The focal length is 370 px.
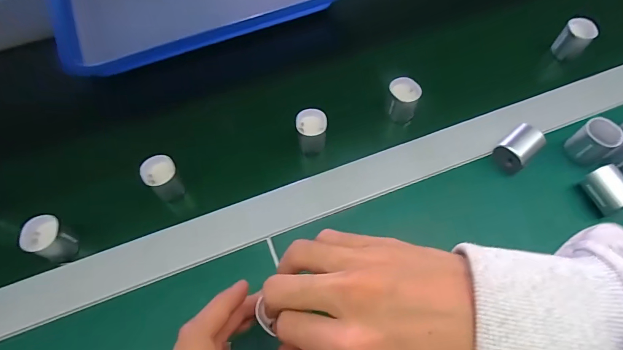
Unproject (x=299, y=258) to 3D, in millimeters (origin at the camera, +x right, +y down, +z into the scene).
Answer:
(-7, 47, 210)

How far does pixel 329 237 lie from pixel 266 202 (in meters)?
0.161

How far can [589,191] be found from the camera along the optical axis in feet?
1.087

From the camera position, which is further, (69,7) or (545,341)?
(69,7)

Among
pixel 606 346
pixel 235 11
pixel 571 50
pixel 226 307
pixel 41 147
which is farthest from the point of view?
pixel 41 147

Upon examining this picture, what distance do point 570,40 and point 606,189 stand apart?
185 mm

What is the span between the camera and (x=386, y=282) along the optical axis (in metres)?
0.171

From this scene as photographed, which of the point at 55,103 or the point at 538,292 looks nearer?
the point at 538,292

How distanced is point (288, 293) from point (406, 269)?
0.195 ft

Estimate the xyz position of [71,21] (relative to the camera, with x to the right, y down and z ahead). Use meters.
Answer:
(-0.266, -0.171, 0.416)

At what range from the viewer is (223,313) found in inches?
7.84

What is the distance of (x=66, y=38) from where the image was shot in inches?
15.84

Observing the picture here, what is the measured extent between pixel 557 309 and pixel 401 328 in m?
0.066

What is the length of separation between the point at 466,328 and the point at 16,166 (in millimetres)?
1398

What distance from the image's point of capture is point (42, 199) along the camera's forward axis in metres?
1.287

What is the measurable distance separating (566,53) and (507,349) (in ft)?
1.296

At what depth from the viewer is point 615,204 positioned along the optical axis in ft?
1.038

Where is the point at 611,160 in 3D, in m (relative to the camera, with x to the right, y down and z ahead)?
(0.271, -0.013, 0.339)

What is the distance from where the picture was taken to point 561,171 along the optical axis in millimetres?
345

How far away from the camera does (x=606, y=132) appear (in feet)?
1.102

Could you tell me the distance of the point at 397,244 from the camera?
7.79 inches

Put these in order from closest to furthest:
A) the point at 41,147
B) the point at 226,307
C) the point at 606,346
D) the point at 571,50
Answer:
the point at 606,346 < the point at 226,307 < the point at 571,50 < the point at 41,147

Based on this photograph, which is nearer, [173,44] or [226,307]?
[226,307]
